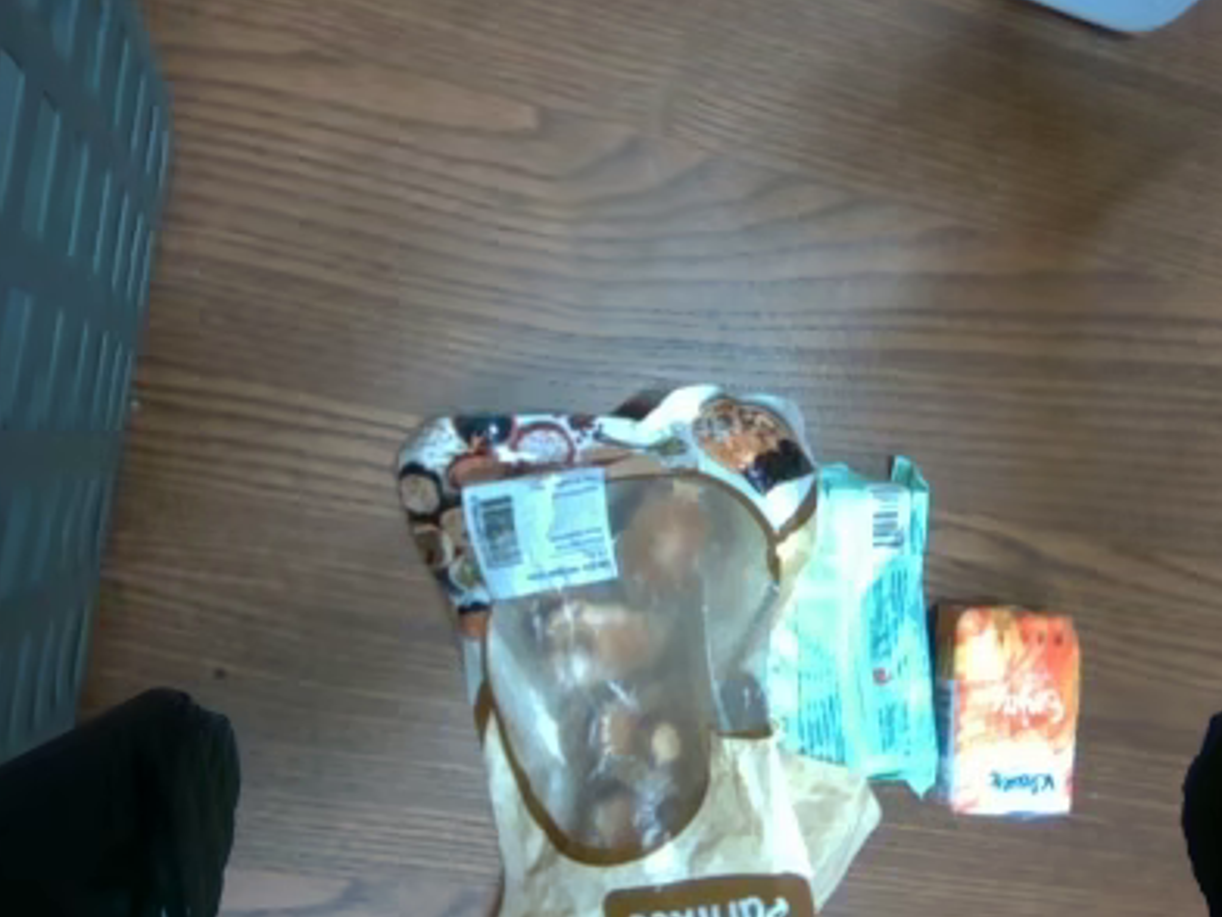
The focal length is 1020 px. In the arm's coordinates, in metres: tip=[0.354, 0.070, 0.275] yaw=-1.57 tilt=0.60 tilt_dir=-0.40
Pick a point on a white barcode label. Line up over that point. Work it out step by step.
White barcode label: at (534, 519)
Spot straight below the gripper: (502, 563)
Error right in the picture ≈ 0.010 m
Error up in the picture ≈ 0.015 m
Picture right, in the arm's axes = (cos(yaw), sin(yaw)) = (cos(-1.57), sin(-1.57)) = (0.001, -1.000)
Picture up, in the arm's axes = (-sin(yaw), cos(yaw)) = (1.000, 0.001)
Move = error right × picture right + error up × picture up = 0.010 × (0.001, -1.000) + 0.015 × (1.000, 0.001) = (0.015, -0.010) m
New position = tip + move = (0.354, 0.070) + (0.015, -0.010) = (0.369, 0.060) m
Distance to move = √(0.015² + (-0.010)²) = 0.018 m
Already lined up (within 0.02 m)? 0.018 < 0.02, so yes
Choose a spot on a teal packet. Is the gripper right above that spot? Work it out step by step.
Teal packet: at (846, 653)
Spot straight below the gripper: (502, 563)
Error right in the picture ≈ 0.125 m
Error up in the picture ≈ -0.035 m
Picture right, in the arm's axes = (cos(yaw), sin(yaw)) = (cos(-1.57), sin(-1.57)) = (0.001, -1.000)
Picture up, in the arm's axes = (-sin(yaw), cos(yaw)) = (1.000, 0.001)
Move = error right × picture right + error up × picture up = 0.125 × (0.001, -1.000) + (-0.035) × (1.000, 0.001) = (-0.035, -0.125) m
New position = tip + move = (0.354, 0.070) + (-0.035, -0.125) = (0.319, -0.055) m
Distance to move = √((-0.035)² + (-0.125)²) = 0.130 m
Lined up (within 0.02 m)? 0.130 ≥ 0.02, so no
